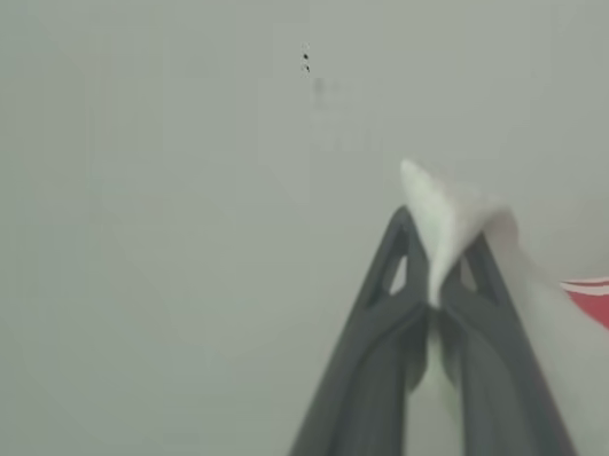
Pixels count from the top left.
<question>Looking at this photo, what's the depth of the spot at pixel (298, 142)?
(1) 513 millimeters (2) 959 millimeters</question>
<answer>1</answer>
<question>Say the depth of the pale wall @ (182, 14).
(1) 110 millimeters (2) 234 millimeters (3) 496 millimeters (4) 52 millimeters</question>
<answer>3</answer>
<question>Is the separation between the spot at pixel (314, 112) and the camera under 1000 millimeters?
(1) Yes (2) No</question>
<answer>1</answer>
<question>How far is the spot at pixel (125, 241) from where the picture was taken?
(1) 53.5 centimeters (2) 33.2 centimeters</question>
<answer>1</answer>
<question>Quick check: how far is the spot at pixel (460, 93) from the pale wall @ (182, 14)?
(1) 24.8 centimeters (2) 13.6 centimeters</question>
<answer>1</answer>
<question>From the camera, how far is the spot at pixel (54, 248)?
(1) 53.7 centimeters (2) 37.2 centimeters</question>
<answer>1</answer>
